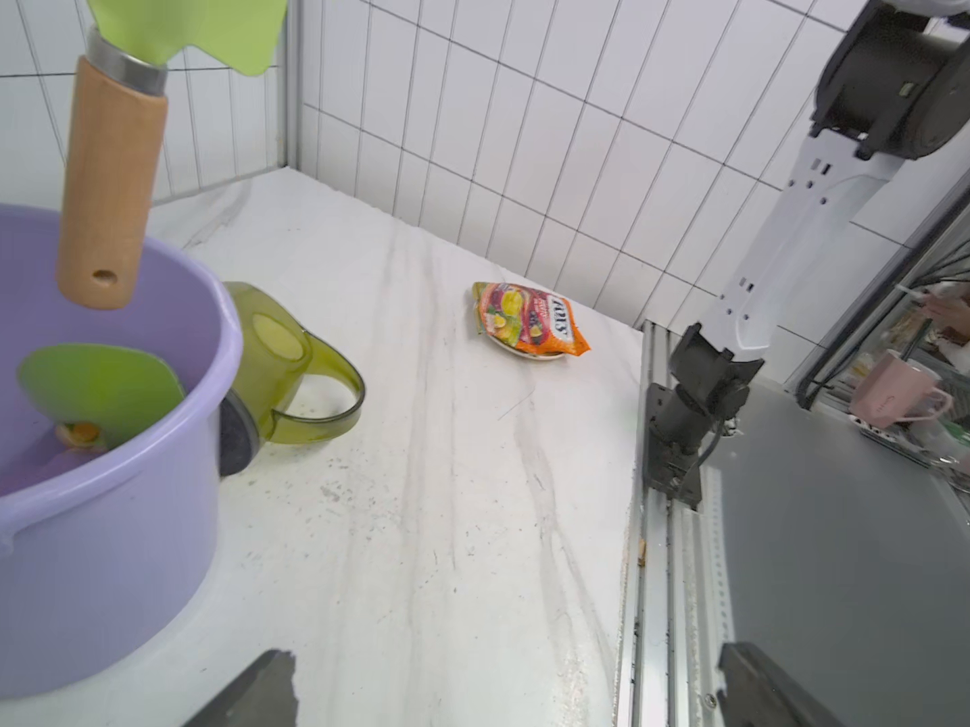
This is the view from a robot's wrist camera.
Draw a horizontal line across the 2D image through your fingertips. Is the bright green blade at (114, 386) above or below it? above
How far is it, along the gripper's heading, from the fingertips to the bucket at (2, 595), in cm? 6.2
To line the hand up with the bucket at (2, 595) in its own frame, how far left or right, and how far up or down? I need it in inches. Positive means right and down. (-7.3, 1.9)
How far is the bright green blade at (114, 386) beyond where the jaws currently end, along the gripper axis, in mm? 126
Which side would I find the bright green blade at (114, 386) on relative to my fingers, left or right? left
